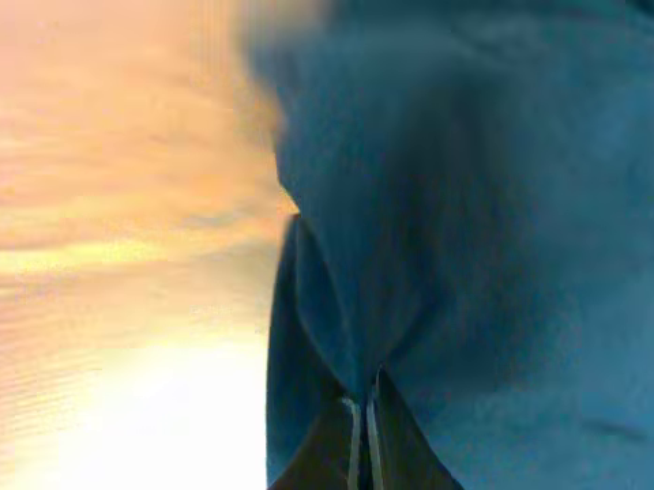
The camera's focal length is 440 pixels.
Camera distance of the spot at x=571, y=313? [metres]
Its depth is about 0.264 m.
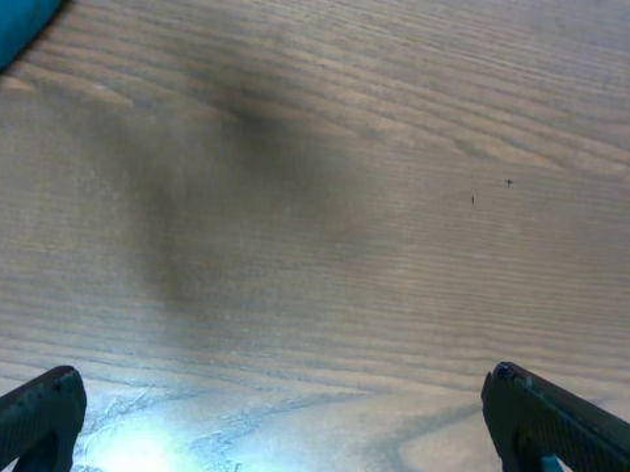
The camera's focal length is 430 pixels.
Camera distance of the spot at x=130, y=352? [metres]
Its depth is about 0.255 m.
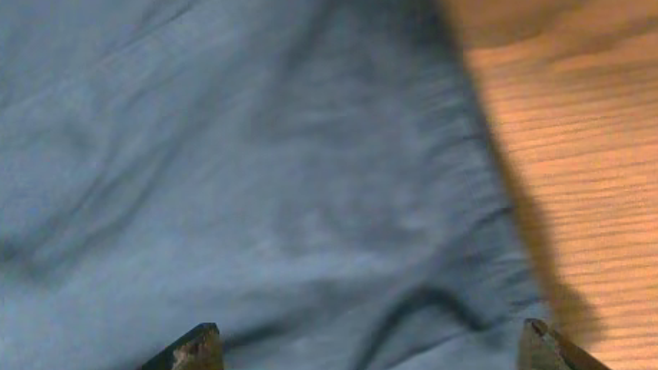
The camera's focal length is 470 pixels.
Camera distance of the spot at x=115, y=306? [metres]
Its depth is about 0.253 m.
